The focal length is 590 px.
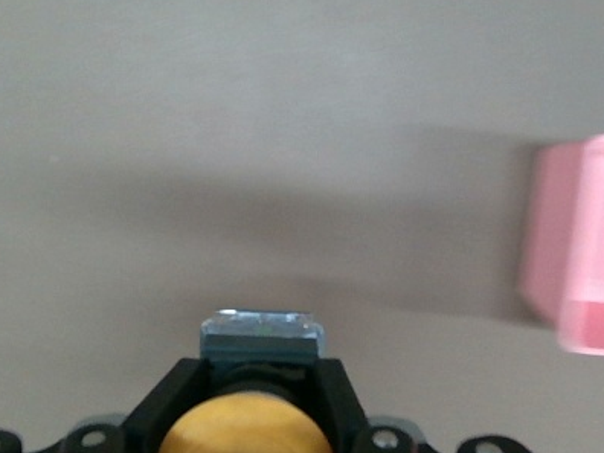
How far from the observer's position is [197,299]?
0.349 metres

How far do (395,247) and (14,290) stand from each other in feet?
0.730

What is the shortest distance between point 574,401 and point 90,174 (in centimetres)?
32.2

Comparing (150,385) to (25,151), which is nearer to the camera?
(25,151)

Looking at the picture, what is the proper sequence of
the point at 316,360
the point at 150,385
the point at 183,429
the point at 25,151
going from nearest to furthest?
the point at 183,429
the point at 316,360
the point at 25,151
the point at 150,385

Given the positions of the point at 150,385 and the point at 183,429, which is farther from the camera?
the point at 150,385

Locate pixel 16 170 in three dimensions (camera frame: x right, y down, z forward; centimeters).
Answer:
(-16.2, -3.2, 33.1)

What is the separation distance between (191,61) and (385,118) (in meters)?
0.115

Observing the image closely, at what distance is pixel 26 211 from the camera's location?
1.100 ft

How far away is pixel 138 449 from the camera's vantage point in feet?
0.392

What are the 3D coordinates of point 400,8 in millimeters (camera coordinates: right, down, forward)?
(56, -124, 327)

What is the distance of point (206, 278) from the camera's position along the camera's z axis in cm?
34.7

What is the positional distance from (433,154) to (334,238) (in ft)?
0.248

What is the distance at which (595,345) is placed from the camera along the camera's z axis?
29.8cm

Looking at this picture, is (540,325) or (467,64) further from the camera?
(540,325)

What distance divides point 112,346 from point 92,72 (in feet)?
0.521

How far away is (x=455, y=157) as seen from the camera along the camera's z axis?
0.343m

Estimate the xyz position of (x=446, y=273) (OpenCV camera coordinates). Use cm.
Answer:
(8.6, 2.8, 35.5)

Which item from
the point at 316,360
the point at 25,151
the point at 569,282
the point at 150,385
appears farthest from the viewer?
the point at 150,385

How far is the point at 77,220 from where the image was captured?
338mm

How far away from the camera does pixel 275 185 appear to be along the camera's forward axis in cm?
34.0

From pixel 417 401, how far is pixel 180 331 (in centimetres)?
14.9

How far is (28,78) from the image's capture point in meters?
0.323
